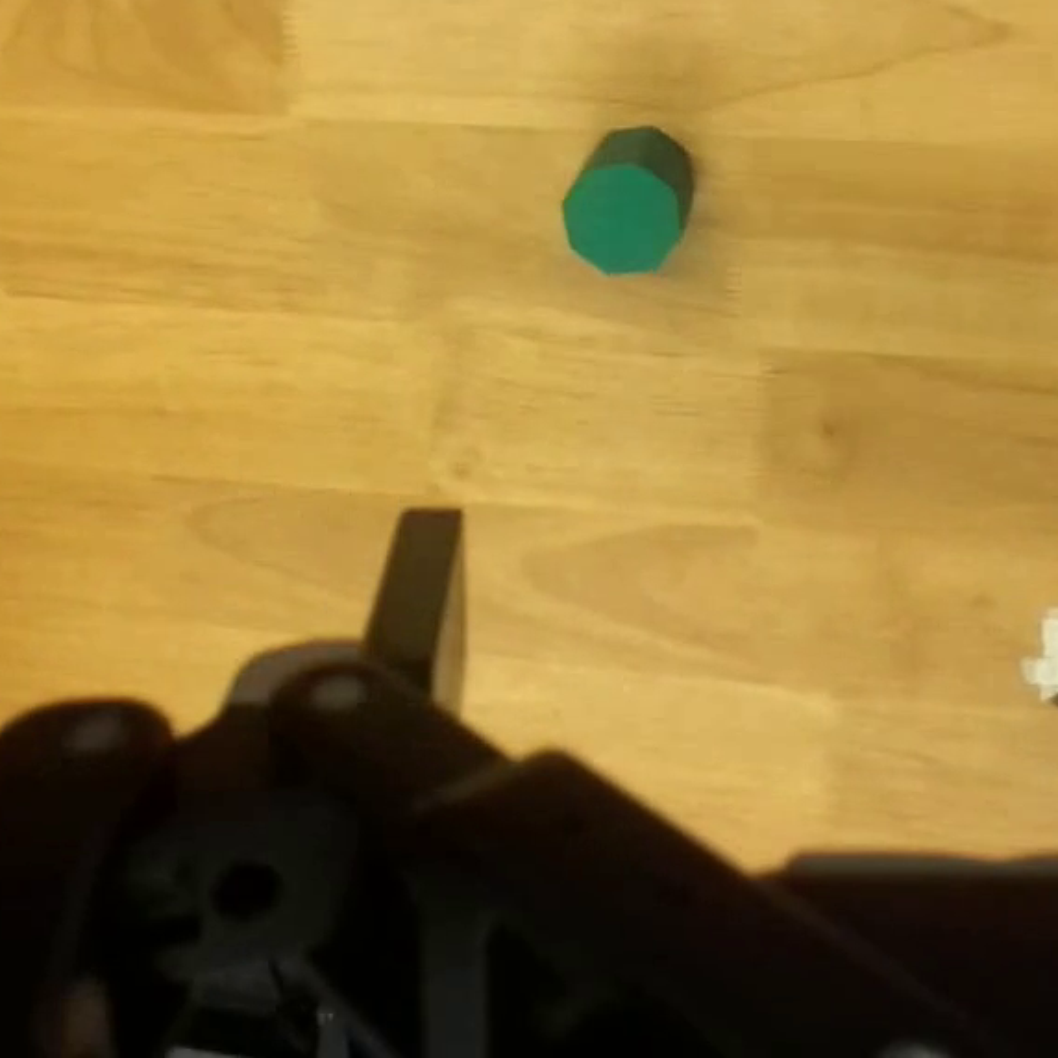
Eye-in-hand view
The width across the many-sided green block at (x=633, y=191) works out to 4 centimeters.
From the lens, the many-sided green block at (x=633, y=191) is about 43 centimeters away.
